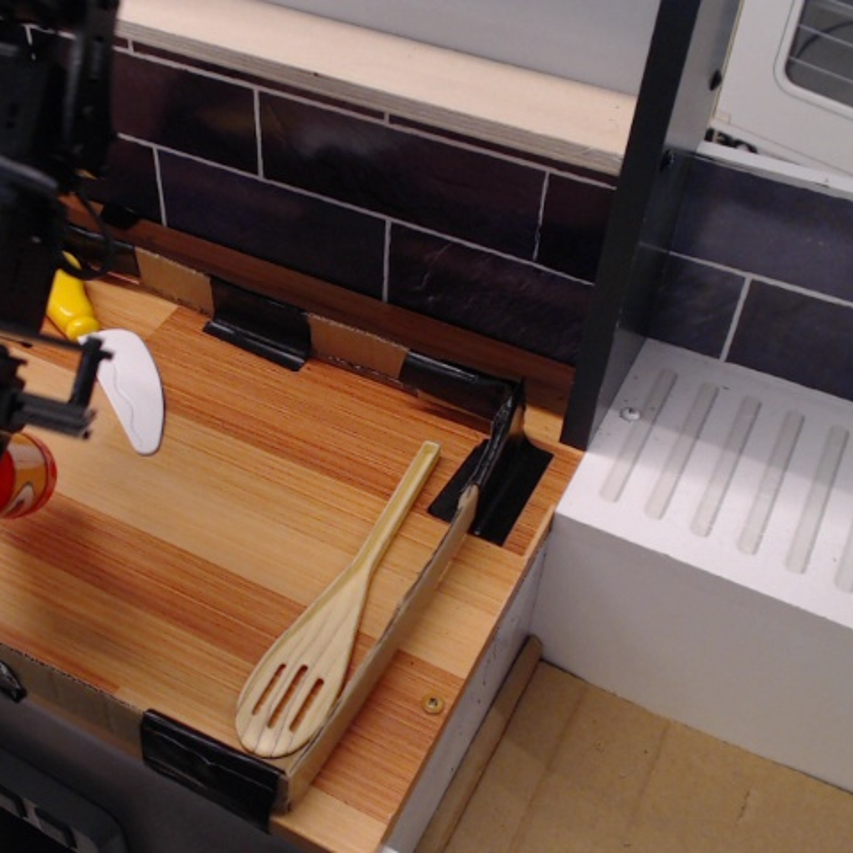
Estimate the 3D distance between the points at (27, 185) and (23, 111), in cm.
2.2
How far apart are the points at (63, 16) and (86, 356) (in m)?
0.10
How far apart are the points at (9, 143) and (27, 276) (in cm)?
4.2
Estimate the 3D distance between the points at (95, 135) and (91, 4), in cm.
4.1
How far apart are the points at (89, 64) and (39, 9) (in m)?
0.03
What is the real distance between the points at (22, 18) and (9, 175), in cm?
4.8
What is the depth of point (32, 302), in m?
0.34
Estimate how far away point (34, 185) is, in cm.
31.6
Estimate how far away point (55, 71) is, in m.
0.32
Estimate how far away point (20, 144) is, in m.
0.31
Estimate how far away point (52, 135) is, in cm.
32.5
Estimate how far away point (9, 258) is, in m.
0.32
